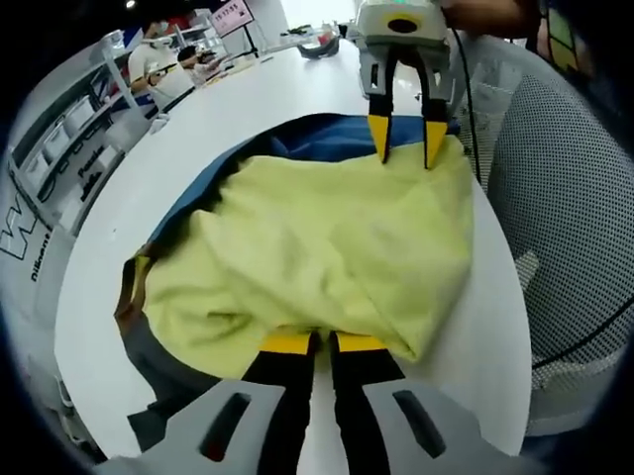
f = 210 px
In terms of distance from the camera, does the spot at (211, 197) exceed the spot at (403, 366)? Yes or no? yes
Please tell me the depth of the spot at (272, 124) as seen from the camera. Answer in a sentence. It's roughly 29.4 centimetres from the lens.
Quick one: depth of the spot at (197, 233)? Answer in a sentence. I'd estimate 17.8 centimetres.
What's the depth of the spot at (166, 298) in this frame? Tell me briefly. About 15.6 centimetres from the camera.
